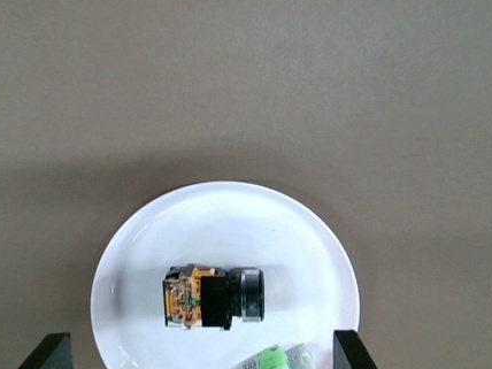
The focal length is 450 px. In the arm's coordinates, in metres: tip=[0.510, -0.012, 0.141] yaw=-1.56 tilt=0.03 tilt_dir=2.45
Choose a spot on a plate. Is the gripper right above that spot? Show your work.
Plate: at (222, 224)
Going straight down, the gripper lands at: (217, 233)
Gap right in the image ≈ 0.003 m
Gap up in the image ≈ 0.006 m
Image right, in the arm's axes = (cos(yaw), sin(yaw)) = (cos(-1.56), sin(-1.56)) = (0.011, -1.000)
Image up, in the arm's axes = (-sin(yaw), cos(yaw)) = (1.000, 0.011)
Move = gap right * image right + gap up * image up = 0.003 * (0.011, -1.000) + 0.006 * (1.000, 0.011) = (0.006, -0.003) m
Goal = tip + move = (0.510, -0.012) + (0.006, -0.003) = (0.516, -0.015) m
Length of the move = sqrt(0.006^2 + (-0.003)^2) = 0.007 m
Lined up (within 0.02 m)? 0.007 < 0.02, so yes
